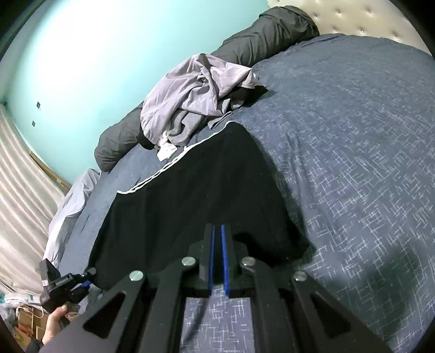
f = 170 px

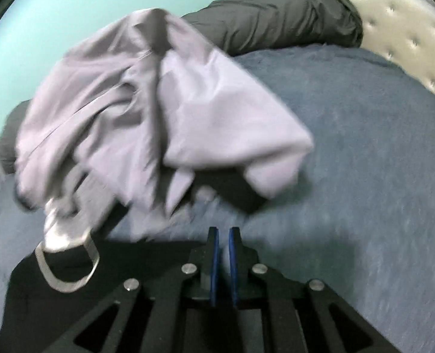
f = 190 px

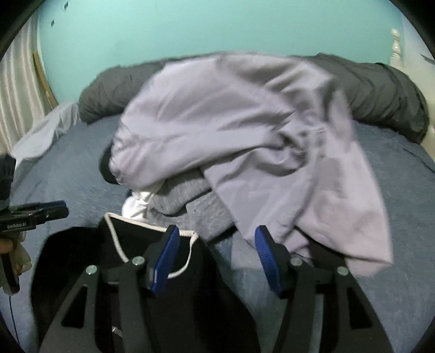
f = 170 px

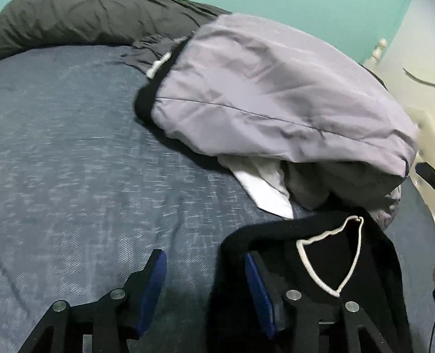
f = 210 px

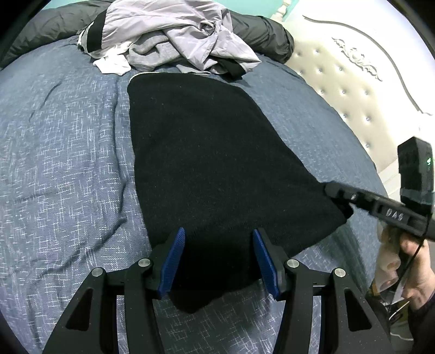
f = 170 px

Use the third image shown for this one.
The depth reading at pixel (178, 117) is 0.208m.
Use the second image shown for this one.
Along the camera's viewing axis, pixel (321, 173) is 0.174m out.
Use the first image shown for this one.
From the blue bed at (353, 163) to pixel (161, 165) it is 0.458m.
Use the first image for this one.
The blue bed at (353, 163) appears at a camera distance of 0.144m.
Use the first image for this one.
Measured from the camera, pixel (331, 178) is 0.158m away.
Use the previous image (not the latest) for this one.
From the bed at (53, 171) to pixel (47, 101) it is 0.167m.
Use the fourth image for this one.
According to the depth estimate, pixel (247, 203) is 0.234m from the camera.
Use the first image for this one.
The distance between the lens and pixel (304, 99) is 0.279m.
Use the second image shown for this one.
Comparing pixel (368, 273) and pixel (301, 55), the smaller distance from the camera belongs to pixel (368, 273).
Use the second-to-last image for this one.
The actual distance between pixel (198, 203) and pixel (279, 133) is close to 0.109m.
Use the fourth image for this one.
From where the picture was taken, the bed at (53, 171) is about 0.166m away.
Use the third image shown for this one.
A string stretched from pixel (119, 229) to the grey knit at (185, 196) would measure 0.111m.
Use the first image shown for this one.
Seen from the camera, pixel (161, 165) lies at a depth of 0.470m.
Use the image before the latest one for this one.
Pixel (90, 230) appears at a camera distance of 0.147m.
